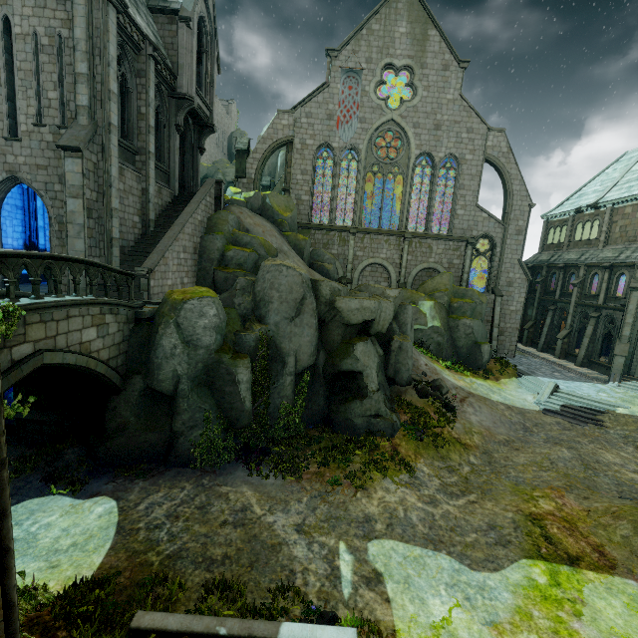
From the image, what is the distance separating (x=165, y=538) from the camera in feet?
30.0

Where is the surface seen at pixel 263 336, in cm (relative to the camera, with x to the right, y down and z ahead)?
(-243, 77, 1399)

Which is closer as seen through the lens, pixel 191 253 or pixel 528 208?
pixel 191 253

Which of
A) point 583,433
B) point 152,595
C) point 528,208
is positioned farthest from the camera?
point 528,208

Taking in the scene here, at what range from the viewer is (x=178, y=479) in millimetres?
11969

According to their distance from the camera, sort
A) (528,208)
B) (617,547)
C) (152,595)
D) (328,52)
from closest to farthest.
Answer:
(152,595)
(617,547)
(328,52)
(528,208)

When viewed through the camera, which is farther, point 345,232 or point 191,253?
point 345,232

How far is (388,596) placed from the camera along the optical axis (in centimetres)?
813

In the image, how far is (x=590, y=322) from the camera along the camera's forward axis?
27.5 meters

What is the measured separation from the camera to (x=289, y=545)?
373 inches

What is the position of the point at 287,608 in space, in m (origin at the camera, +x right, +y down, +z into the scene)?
(-0.73, 6.74, 7.43)

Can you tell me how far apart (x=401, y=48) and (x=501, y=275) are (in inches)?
842

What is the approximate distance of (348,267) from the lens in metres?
29.0

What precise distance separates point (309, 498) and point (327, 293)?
29.0 ft

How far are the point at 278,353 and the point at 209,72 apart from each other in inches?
831

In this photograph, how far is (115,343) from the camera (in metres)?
11.1

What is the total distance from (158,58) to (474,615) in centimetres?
2522

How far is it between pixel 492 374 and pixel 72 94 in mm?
29993

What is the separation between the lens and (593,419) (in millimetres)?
19094

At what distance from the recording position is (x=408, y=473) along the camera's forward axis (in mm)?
13117

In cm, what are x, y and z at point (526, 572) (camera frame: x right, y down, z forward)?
(586, 716, 900)

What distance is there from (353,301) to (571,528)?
37.6 ft

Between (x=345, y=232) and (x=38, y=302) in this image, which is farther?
(x=345, y=232)
